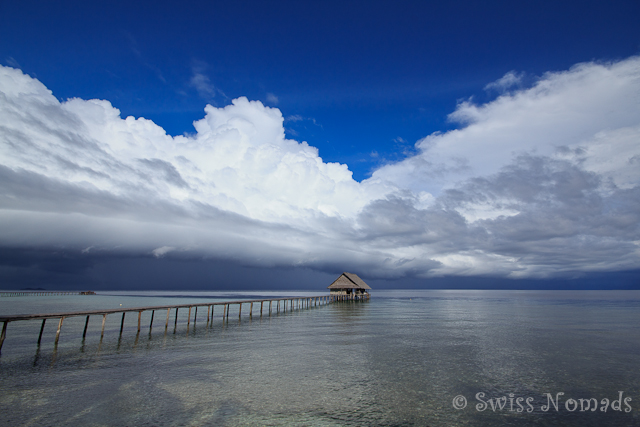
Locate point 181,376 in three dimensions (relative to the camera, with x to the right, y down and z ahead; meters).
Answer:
(-5.49, 6.46, 13.37)

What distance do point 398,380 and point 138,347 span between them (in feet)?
51.2

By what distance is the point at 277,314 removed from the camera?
42.9 m

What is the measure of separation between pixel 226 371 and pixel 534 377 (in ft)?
40.7

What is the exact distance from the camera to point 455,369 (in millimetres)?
14430

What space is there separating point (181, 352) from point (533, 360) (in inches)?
706

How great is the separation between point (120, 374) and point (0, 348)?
9.02m

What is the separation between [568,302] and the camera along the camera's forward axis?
72875mm

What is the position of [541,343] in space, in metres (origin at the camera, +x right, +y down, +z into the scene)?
(13.67, 8.02, 20.83)

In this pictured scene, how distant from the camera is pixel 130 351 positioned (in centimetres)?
1873

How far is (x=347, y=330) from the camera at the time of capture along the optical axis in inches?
1056

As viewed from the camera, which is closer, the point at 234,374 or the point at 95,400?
the point at 95,400

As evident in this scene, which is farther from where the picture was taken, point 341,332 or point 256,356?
point 341,332

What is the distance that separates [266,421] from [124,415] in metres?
4.03

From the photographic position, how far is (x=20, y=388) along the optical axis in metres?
11.9

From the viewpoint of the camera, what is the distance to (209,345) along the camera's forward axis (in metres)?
20.6

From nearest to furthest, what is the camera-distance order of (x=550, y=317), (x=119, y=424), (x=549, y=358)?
(x=119, y=424) < (x=549, y=358) < (x=550, y=317)

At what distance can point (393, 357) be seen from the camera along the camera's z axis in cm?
1667

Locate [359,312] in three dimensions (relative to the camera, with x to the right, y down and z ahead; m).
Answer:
(5.37, 13.45, 45.84)

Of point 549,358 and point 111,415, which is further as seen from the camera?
point 549,358

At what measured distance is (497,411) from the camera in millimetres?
9969

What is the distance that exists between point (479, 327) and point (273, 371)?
22.0m

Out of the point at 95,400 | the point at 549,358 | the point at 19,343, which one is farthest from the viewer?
the point at 19,343
